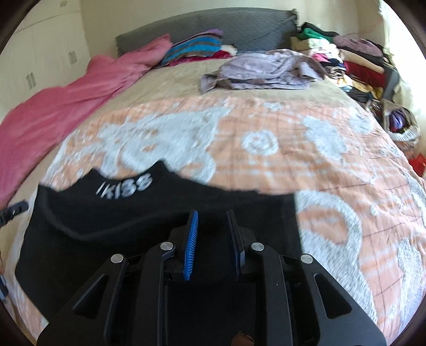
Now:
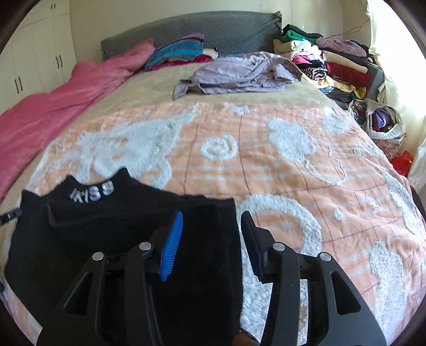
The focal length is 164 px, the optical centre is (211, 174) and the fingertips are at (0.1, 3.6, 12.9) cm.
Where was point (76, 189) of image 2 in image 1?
[105, 183]
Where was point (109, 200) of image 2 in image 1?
[144, 195]
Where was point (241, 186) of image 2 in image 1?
[288, 182]
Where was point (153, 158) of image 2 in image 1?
[191, 151]
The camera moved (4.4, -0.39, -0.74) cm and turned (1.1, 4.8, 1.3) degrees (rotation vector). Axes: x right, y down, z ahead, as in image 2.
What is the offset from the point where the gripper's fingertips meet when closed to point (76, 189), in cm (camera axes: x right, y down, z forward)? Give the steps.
Same point in image 1: (105, 183)
Lens distortion: too large to triangulate
Depth by eye ≈ 19.9 cm
Right of the camera ≈ -22.4 cm
Down from the camera ≈ 2.6 cm
From the fingertips = (right, down, depth) - fingertips = (-22.4, 2.6, 19.9) - (0.1, 3.6, 12.9) = (-22.5, -1.0, 7.0) cm
Is that point where the fingertips would close? no
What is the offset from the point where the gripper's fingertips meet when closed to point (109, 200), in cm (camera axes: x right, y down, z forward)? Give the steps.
Same point in image 1: (144, 195)
Lens distortion: too large to triangulate
Depth by eye ≈ 18.5 cm
Right of the camera ≈ -13.7 cm
Down from the camera ≈ 3.4 cm
From the fingertips = (right, down, depth) - fingertips = (-13.7, 3.4, 18.5) - (0.1, 3.6, 12.9) = (-13.8, -0.2, 5.6) cm
Is that point where the fingertips would close? no
